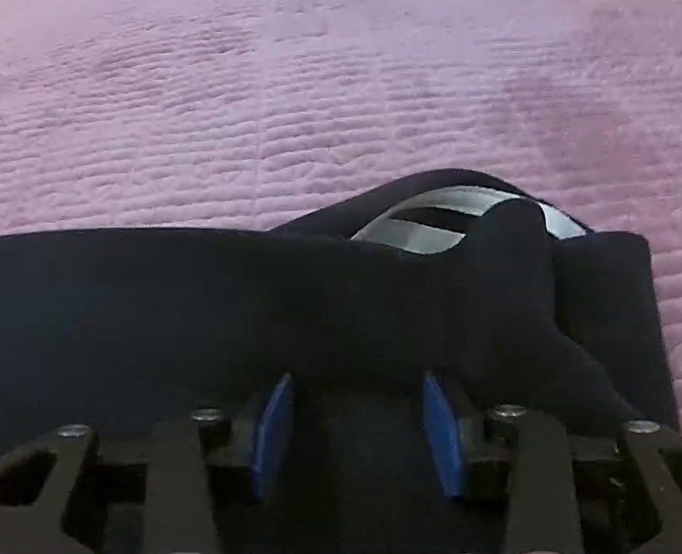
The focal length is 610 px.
**Does the surface at 117,33 appear deeper in the image than the surface at 0,105? Write 1 for yes and 0 for no.**
1

**Is the surface at 80,460 further back in the scene than the surface at 509,339? Write 1 for yes and 0 for no.**
0

**I'd like the distance from the camera to the surface at 608,217. No need to be exact.**
240 millimeters

**In this picture, how far from the camera is the surface at 239,70? No need to be exact.**
358 millimeters

**What is the distance between the camera and the surface at 556,376? No need to be exact.**
133 millimeters

